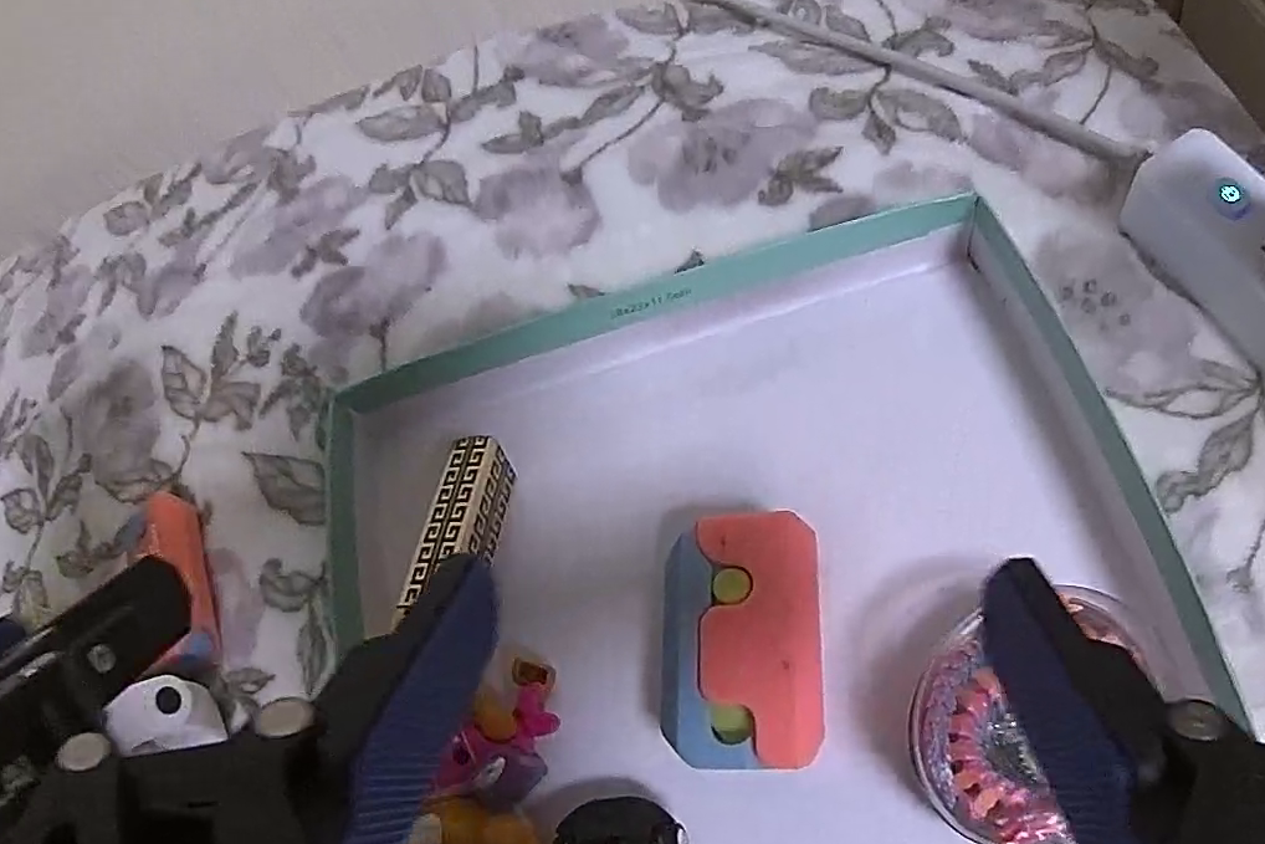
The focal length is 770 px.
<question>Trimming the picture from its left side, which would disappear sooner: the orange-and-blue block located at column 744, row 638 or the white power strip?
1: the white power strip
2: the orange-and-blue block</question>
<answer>2: the orange-and-blue block</answer>
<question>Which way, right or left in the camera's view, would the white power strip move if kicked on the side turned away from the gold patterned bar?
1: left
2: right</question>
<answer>1: left</answer>
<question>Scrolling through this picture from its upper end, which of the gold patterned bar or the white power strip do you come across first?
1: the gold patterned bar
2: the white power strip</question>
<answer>2: the white power strip</answer>
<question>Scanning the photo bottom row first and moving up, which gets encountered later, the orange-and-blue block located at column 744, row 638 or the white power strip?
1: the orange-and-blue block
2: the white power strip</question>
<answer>2: the white power strip</answer>
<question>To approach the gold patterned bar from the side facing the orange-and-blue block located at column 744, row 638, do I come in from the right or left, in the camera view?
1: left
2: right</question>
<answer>2: right</answer>
